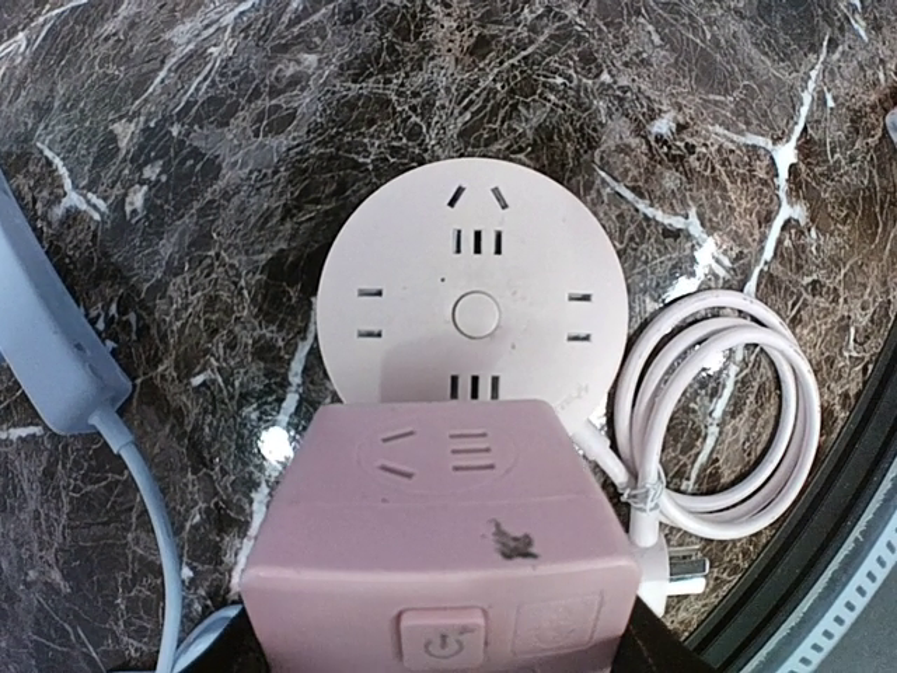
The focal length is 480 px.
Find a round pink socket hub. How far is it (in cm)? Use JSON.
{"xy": [475, 300], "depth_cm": 14.6}
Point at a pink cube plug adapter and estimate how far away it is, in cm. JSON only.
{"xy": [442, 539], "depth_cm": 6.5}
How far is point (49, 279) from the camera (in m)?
0.160
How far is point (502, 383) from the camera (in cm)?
14.9
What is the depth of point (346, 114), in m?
0.172
